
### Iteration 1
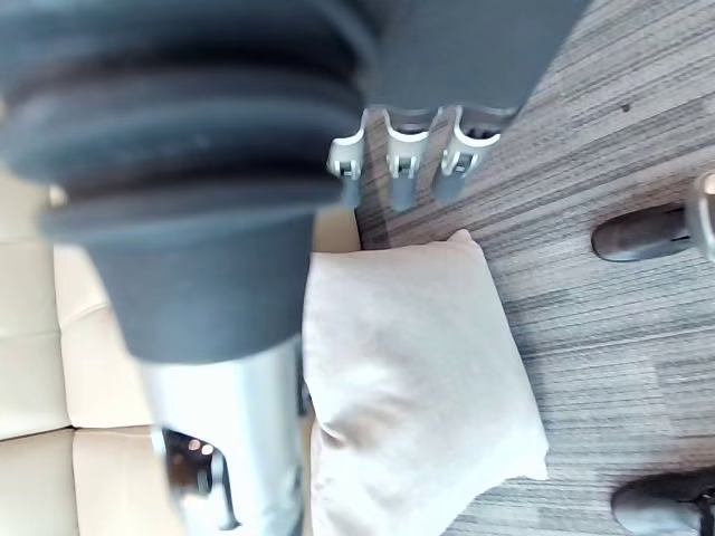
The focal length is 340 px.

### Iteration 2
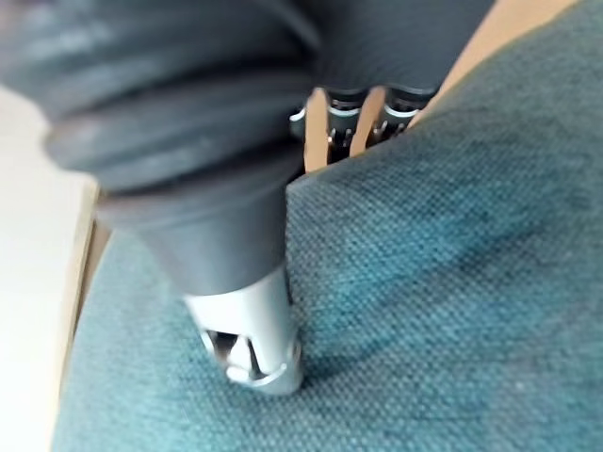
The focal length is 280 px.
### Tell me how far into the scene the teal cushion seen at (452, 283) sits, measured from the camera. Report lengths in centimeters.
8.5 cm.

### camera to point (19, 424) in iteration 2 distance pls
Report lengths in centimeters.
47.0 cm.

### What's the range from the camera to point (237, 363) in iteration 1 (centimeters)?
6.4 cm.

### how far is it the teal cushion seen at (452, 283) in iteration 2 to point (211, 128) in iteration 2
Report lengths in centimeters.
7.9 cm.

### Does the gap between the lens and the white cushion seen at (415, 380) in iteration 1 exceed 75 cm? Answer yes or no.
No.

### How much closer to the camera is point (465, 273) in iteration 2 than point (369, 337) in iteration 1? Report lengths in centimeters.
25.4 cm.

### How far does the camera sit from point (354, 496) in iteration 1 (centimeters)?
29.9 cm.

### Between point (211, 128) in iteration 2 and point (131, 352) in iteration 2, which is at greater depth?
Point (131, 352) in iteration 2.

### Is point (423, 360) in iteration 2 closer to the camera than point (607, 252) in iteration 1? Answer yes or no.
Yes.

